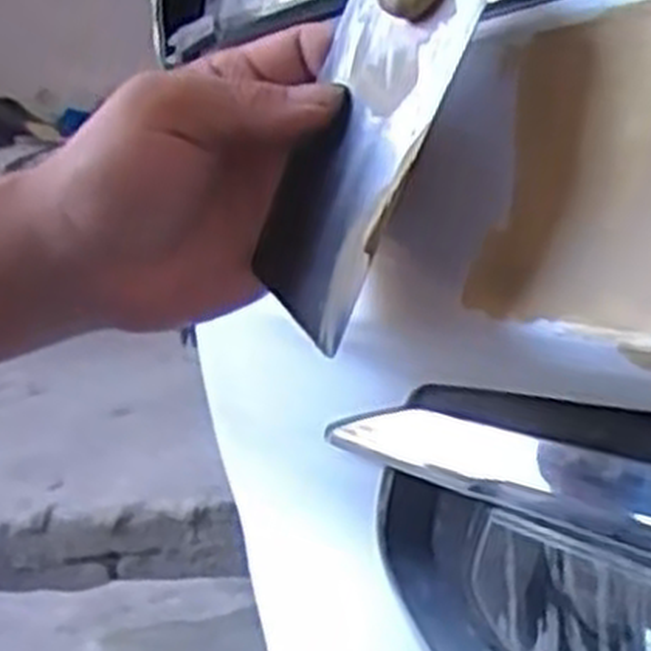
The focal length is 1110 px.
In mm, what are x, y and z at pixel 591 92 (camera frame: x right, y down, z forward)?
(77, -67, 317)

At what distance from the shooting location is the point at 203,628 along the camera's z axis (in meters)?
1.165

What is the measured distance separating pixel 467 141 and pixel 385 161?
0.171 feet

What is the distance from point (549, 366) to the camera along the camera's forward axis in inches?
13.25

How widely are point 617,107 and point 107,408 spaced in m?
1.699

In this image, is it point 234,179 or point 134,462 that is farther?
point 134,462

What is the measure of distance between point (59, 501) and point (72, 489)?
36 millimetres

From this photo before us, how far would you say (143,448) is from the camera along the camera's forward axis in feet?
5.737

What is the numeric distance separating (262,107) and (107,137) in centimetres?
4.8

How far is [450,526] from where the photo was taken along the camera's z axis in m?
0.468

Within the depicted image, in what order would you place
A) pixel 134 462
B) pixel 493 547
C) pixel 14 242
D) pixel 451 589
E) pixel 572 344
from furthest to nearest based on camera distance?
1. pixel 134 462
2. pixel 451 589
3. pixel 493 547
4. pixel 14 242
5. pixel 572 344

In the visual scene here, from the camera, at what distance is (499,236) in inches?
13.68

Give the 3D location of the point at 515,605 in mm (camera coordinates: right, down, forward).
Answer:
(70, 104, 406)

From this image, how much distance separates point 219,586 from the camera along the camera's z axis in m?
1.253

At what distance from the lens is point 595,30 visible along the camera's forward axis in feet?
1.017

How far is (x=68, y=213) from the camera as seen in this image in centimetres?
35.9

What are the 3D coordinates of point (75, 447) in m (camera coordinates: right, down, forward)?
(-0.391, 0.191, 1.788)

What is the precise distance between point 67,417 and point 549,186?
1678 millimetres

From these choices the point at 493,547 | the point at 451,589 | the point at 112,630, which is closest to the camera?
the point at 493,547

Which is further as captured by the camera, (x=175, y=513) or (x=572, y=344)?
(x=175, y=513)

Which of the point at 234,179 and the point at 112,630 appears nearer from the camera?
the point at 234,179

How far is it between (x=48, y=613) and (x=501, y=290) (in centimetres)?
103.4

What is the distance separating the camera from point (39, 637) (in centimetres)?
120.1
